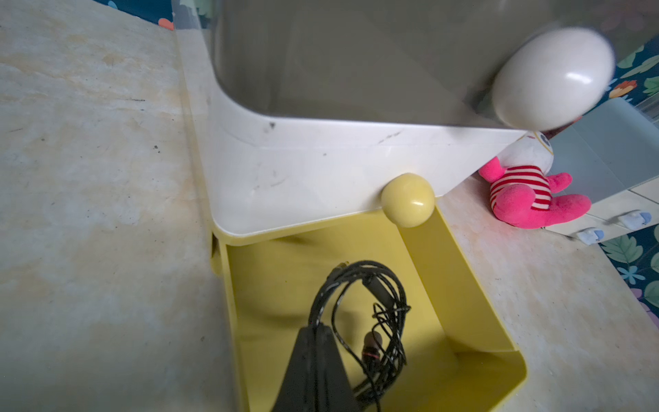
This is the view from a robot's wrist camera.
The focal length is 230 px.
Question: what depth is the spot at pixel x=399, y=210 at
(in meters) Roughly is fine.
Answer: 0.12 m

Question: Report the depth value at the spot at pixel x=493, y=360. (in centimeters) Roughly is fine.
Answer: 18 cm

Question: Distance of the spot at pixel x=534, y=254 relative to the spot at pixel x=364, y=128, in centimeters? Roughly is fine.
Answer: 44 cm

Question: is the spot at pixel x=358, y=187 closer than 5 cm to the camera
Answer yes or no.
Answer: no

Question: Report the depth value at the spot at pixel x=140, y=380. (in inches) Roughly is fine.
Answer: 5 in

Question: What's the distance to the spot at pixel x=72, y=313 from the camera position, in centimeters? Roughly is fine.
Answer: 14 cm

